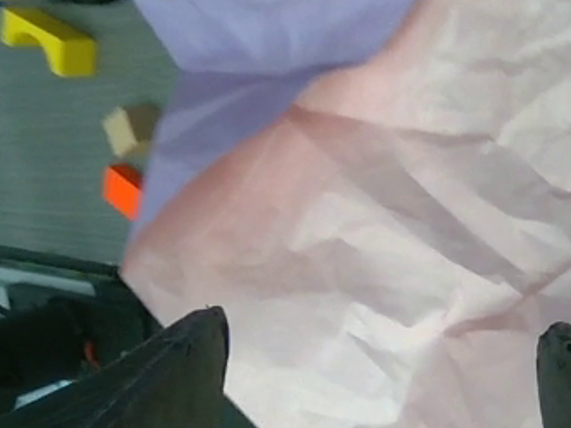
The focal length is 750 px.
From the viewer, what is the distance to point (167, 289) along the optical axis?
0.417 meters

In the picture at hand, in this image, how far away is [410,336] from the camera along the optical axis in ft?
1.116

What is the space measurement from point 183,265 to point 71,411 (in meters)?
0.322

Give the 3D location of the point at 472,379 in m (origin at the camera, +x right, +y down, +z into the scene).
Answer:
(0.080, 0.071, 0.310)

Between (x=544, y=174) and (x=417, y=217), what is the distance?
70mm

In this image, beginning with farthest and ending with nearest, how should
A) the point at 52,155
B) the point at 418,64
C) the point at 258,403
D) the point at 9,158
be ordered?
the point at 9,158, the point at 52,155, the point at 258,403, the point at 418,64

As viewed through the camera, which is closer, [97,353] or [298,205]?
[298,205]

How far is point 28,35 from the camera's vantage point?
55.2cm

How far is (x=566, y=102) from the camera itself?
29.7cm

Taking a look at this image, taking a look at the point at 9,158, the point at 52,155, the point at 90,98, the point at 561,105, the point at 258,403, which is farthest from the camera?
the point at 9,158

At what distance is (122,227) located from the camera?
0.554 meters

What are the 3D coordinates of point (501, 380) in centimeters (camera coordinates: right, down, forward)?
(8.8, 6.8, 29.2)

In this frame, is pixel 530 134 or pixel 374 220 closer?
pixel 530 134

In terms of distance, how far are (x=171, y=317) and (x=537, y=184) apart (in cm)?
21.4

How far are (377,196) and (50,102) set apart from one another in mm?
317

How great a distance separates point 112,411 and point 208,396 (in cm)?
4.7

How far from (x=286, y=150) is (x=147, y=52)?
13.7 cm

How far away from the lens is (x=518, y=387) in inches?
11.14

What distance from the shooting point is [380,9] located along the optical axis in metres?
0.340

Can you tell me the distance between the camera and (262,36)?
383 millimetres

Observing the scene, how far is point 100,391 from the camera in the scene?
10.7 cm

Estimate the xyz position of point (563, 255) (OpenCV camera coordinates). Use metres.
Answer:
(0.118, 0.017, 0.303)

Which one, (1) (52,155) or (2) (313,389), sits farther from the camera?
(1) (52,155)
